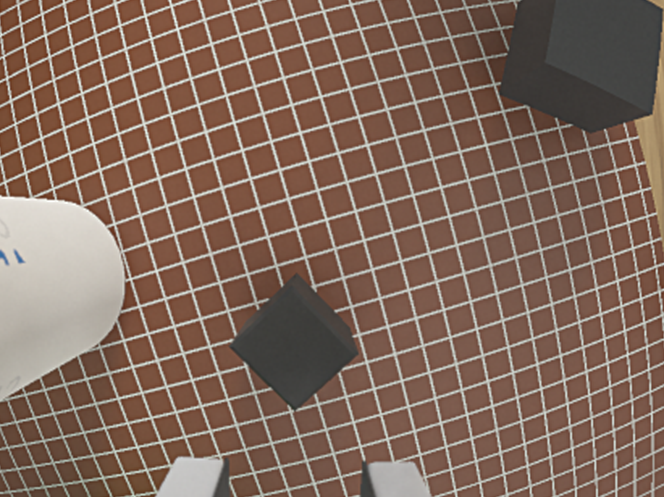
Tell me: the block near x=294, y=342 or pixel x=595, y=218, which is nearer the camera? The block near x=294, y=342
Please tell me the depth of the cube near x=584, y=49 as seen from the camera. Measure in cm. Approximately 15.0 cm
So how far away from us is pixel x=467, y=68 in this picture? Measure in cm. Approximately 19.5 cm
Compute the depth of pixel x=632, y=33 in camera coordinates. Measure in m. Approximately 0.151 m
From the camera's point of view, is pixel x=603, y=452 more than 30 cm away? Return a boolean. False
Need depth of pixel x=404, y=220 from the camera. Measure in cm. Approximately 19.7 cm
